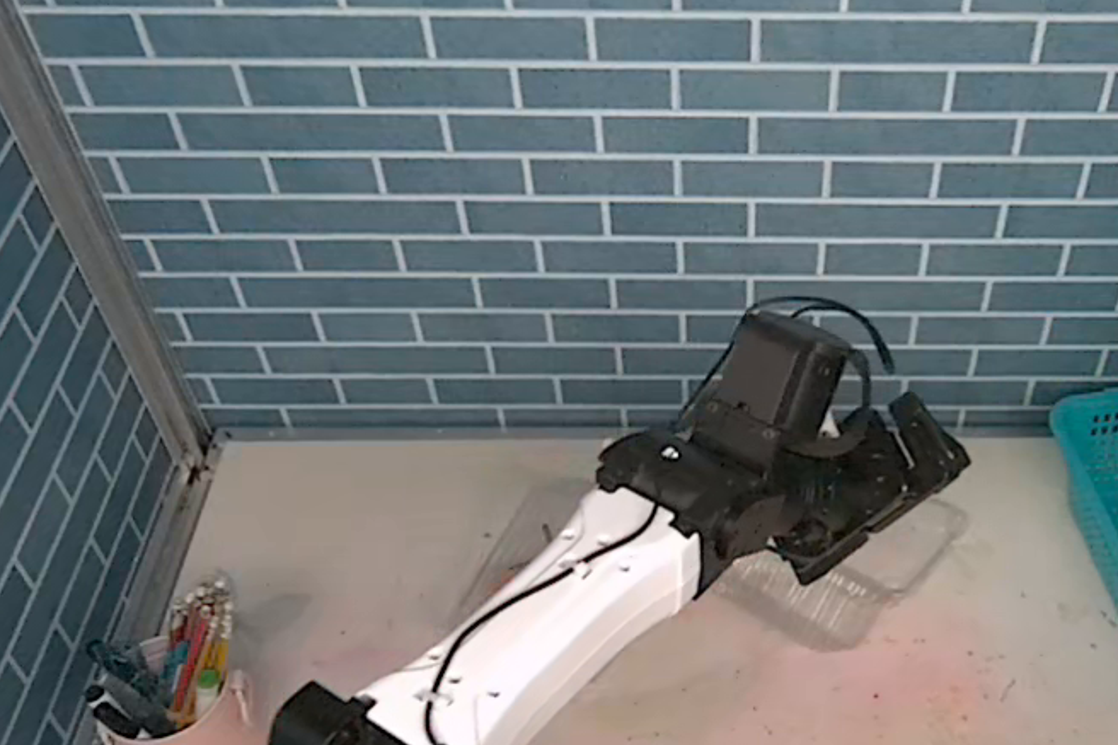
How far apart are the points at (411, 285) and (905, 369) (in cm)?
46.6
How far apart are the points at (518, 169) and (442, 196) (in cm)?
7.4
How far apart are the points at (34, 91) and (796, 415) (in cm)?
69.3
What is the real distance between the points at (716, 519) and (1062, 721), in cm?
51.2
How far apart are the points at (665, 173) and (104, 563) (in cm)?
60.8
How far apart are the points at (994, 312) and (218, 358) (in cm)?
73.6
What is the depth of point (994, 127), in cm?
101.1
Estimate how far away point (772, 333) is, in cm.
67.3
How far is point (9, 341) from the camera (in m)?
0.977
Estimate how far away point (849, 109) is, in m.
1.000
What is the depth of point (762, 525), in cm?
67.6
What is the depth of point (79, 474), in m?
1.083
